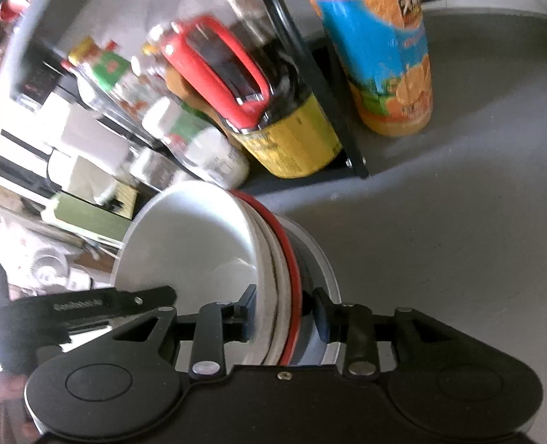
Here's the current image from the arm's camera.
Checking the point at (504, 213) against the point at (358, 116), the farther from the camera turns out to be the point at (358, 116).
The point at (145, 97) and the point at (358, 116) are 9.8 inches apart.
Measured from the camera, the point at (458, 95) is 9.1 inches away.
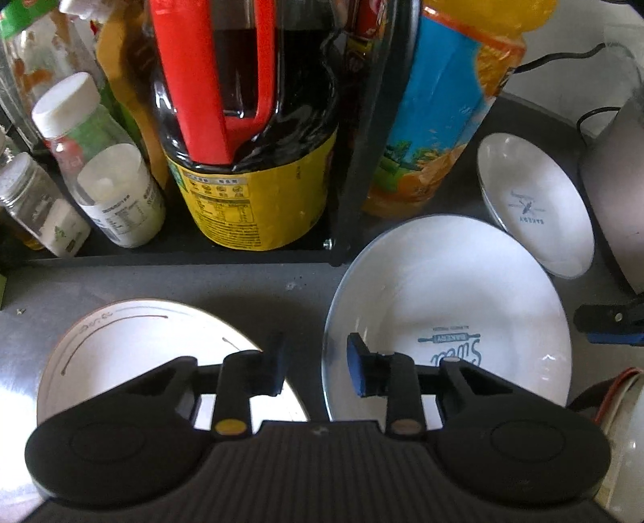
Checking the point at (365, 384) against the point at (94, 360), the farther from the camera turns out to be the point at (94, 360).
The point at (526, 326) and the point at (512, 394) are 7.5 inches apart.
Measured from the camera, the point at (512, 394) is 2.7 inches away.
